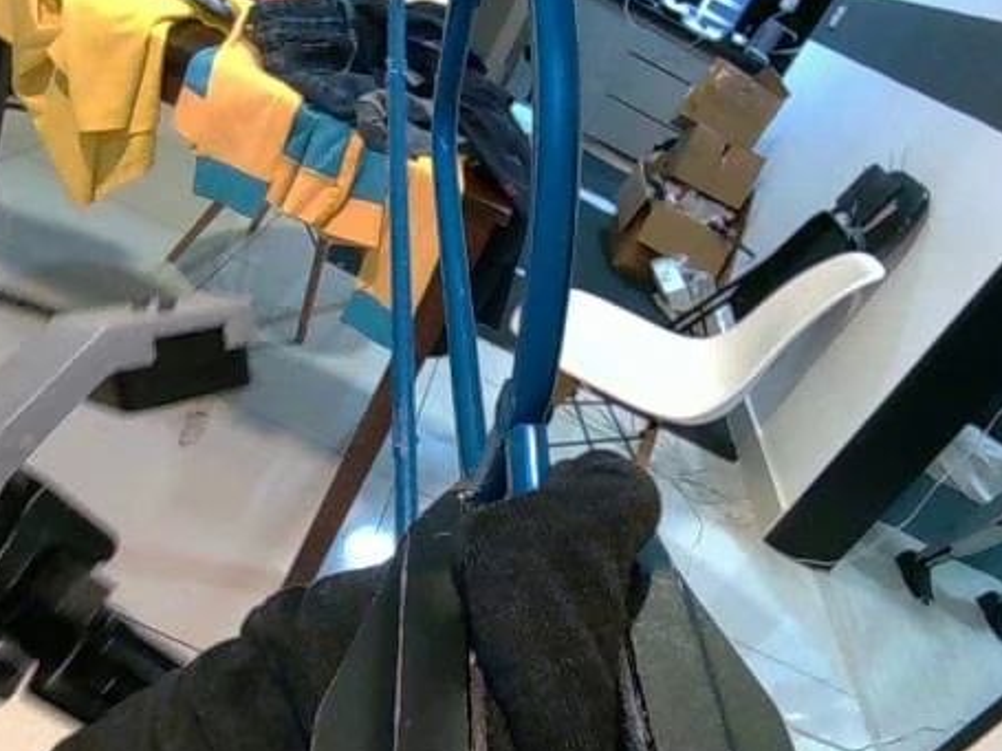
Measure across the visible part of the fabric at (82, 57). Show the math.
Actual size ≈ 21.6 cm
Edges: (15, 92), (188, 3)
Size in the image = sqrt((188 - 15)^2 + (92 - 3)^2) = 195 px
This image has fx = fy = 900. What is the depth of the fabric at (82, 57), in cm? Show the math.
Depth = focal length * actual size / size in the image = 900 * 21.6 / 195 = 99.7 cm
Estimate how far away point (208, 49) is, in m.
0.941
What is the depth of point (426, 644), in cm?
7.5
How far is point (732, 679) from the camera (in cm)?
7.6
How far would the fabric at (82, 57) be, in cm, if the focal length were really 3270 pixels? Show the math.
Depth = focal length * actual size / size in the image = 3270 * 21.6 / 195 = 362.2 cm
